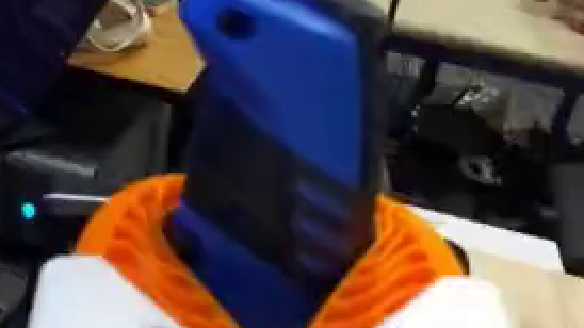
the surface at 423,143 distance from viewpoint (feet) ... 8.6
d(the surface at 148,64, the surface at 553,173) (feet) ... 3.4
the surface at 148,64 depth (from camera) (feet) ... 4.5
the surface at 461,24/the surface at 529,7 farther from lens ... surface at 529,7
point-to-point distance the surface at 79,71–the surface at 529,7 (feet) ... 5.6
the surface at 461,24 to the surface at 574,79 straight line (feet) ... 1.1
